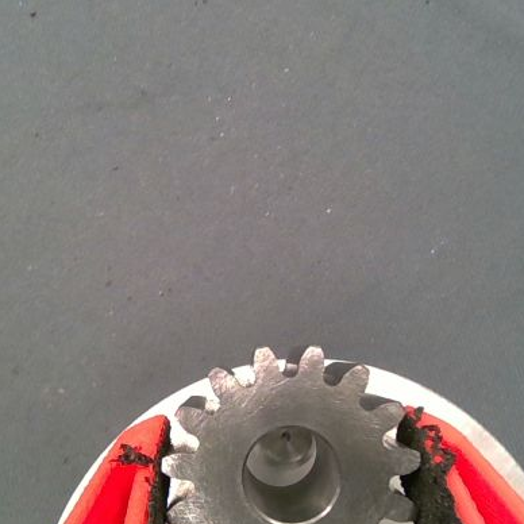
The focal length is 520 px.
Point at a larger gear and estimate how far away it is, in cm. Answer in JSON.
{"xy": [286, 493], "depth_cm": 8.5}
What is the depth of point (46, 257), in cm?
14.3
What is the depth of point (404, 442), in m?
0.09
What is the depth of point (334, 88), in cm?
15.0
